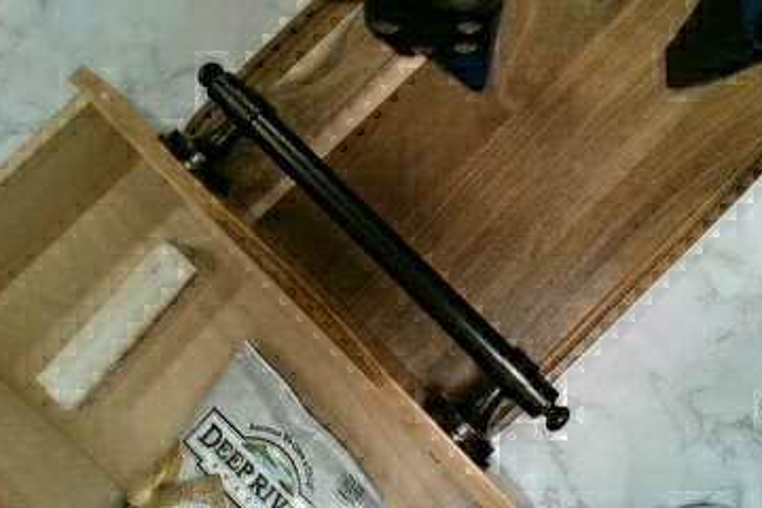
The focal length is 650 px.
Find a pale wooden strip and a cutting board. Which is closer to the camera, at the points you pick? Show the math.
Pale wooden strip: at (119, 322), depth ≈ 39.7 cm
Cutting board: at (585, 200), depth ≈ 45.2 cm
Depths: 39.7 < 45.2
Closer: pale wooden strip
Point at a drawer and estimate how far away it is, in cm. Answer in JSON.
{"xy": [56, 212], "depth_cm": 43.0}
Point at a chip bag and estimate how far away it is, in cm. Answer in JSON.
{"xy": [265, 454], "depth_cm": 39.6}
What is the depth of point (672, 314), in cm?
45.2
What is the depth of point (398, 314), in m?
0.45
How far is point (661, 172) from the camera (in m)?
0.45
